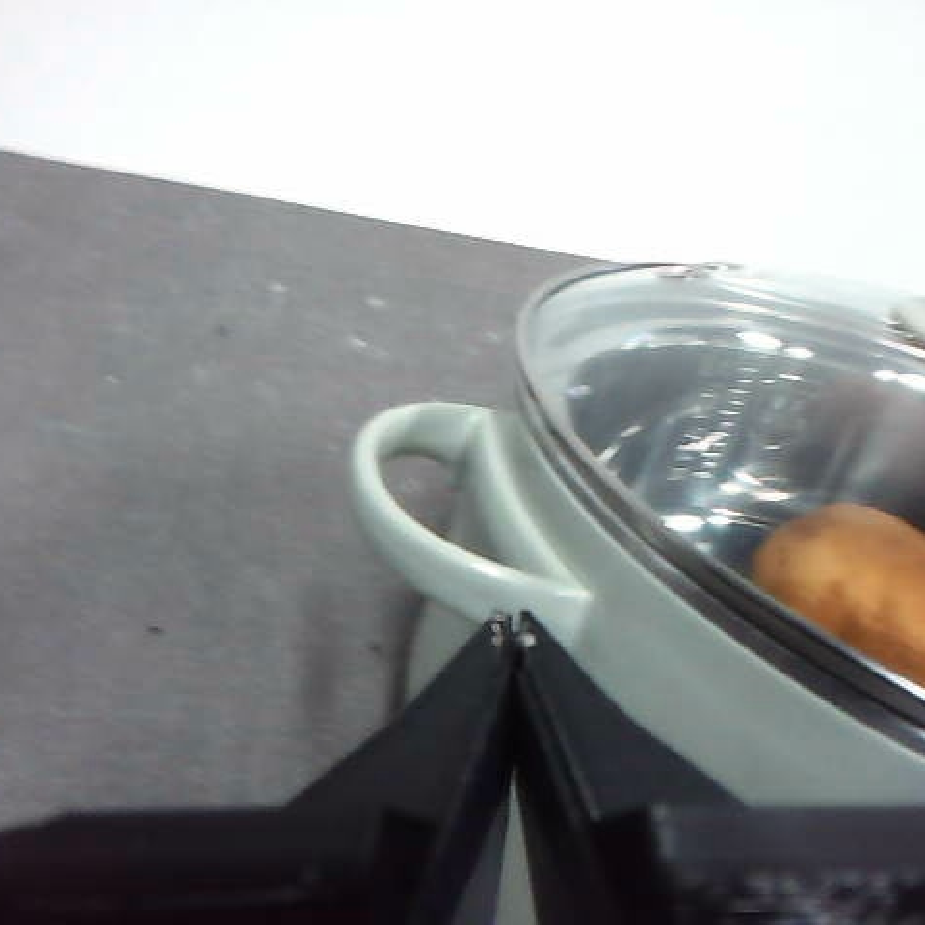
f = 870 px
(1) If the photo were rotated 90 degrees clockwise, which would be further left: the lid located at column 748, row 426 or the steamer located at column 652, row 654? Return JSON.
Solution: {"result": "the steamer"}
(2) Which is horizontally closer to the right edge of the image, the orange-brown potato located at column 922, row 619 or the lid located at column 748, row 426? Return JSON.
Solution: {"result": "the orange-brown potato"}
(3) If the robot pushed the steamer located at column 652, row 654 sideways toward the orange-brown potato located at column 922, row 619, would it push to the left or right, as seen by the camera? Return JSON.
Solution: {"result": "right"}
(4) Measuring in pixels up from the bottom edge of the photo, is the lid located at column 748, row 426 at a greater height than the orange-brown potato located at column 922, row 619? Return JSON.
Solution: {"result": "yes"}
